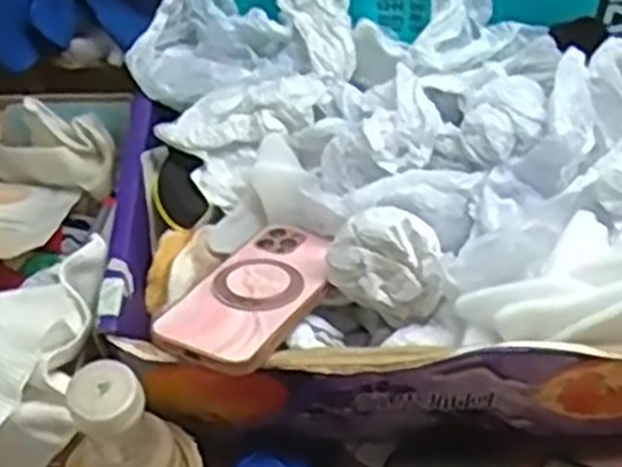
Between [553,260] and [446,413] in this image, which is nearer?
[553,260]

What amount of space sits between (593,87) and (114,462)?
1.255 ft

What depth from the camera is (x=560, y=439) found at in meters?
0.65

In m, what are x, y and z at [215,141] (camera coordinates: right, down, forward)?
(-0.068, -0.065, 0.667)

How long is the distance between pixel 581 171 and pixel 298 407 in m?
0.24

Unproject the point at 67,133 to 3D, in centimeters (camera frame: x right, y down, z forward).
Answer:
(-19.7, -8.1, 75.7)

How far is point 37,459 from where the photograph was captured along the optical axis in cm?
59.6

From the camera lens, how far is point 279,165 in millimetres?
651

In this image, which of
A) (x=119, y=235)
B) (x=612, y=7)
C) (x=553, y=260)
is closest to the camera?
(x=553, y=260)

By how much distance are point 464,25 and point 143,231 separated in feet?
0.85

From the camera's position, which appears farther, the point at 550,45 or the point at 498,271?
the point at 550,45

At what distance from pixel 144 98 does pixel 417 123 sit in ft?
0.70

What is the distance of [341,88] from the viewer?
67.4 cm

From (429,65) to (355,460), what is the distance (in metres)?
0.28

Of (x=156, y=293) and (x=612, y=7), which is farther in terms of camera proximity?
(x=612, y=7)

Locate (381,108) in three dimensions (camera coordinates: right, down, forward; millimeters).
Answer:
(46, -80, 607)

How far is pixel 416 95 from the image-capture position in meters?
0.62

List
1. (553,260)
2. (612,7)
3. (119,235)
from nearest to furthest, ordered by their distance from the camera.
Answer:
(553,260)
(119,235)
(612,7)

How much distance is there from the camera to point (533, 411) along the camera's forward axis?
0.62 meters

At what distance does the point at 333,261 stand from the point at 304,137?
11.4 centimetres

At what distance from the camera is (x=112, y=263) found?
59.5 cm

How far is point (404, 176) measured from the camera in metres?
0.61

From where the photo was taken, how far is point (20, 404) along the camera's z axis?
0.56 m
